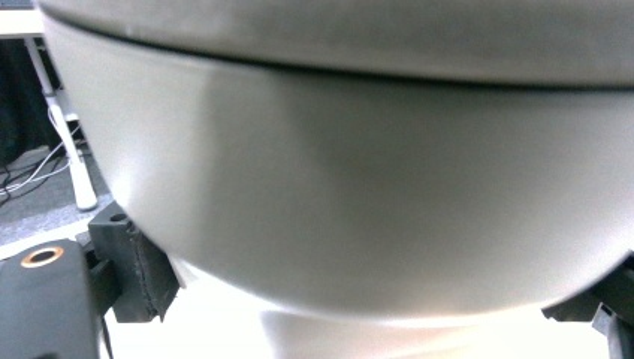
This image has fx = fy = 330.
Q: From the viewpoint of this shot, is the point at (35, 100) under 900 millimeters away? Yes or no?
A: No
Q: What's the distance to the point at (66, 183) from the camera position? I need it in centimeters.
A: Close to 150 centimeters.
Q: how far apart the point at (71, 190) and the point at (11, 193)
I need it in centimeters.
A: Best guess: 23 centimeters.
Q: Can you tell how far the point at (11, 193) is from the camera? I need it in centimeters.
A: 141 centimeters from the camera.
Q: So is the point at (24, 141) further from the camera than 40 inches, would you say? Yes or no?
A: Yes
